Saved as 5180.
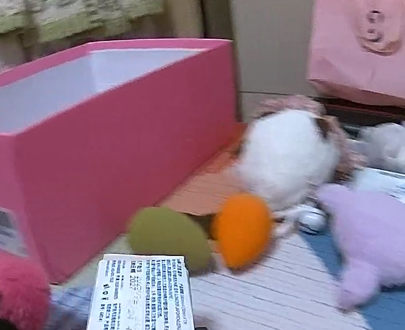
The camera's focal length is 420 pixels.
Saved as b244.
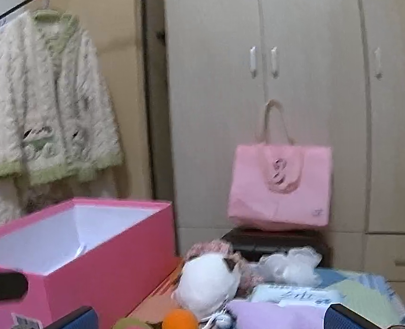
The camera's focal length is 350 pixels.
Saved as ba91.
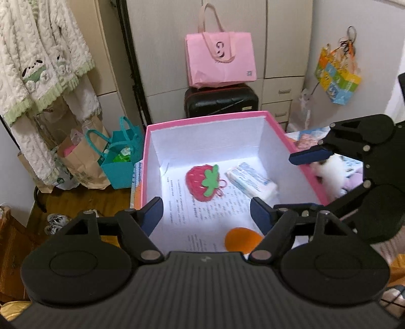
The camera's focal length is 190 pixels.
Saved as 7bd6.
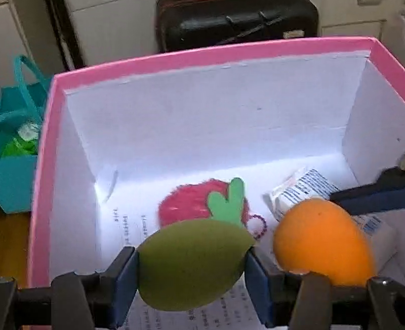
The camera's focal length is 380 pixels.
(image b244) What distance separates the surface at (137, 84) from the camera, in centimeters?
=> 144.1 centimeters
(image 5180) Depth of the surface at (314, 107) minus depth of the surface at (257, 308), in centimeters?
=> 13.9 centimeters
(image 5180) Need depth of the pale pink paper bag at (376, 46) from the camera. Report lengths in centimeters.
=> 90.4 centimeters
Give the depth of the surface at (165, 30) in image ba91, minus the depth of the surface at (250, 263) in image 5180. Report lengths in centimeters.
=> 46.4 centimeters
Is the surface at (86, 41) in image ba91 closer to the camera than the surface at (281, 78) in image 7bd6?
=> no
